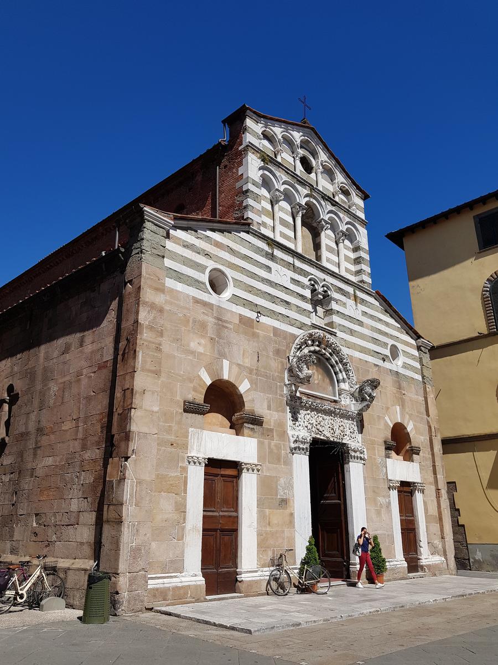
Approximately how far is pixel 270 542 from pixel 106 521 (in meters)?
4.15

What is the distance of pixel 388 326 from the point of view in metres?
19.0

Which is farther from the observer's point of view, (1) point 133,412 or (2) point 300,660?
(1) point 133,412

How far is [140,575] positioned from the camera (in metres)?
9.55

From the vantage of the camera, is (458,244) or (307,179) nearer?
(307,179)

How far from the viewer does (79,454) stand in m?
11.4

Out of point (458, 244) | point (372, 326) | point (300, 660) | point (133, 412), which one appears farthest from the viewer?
point (458, 244)

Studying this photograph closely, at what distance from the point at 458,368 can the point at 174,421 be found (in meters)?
14.6

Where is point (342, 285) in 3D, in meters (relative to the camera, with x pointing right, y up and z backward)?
(3.02, 1.53, -17.53)

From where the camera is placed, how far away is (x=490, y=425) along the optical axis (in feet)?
66.2

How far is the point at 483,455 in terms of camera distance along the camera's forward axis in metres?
20.1

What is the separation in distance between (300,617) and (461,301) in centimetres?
1641

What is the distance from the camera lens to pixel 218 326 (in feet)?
41.3

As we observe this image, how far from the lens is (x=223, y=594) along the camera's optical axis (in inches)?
442

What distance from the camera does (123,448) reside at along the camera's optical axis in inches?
397

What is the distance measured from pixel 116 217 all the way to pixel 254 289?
6751 millimetres

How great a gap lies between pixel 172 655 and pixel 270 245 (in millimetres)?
10670

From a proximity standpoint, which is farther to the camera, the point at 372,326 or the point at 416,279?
the point at 416,279

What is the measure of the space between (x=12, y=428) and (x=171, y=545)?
623 cm

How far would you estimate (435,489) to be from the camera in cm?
1823

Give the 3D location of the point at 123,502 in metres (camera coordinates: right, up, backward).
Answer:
(-2.23, -3.03, -9.63)

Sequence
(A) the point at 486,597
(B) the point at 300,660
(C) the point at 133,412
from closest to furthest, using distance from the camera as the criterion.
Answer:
(B) the point at 300,660 < (C) the point at 133,412 < (A) the point at 486,597

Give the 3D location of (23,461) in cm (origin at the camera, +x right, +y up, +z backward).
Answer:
(-548, -314, -1313)
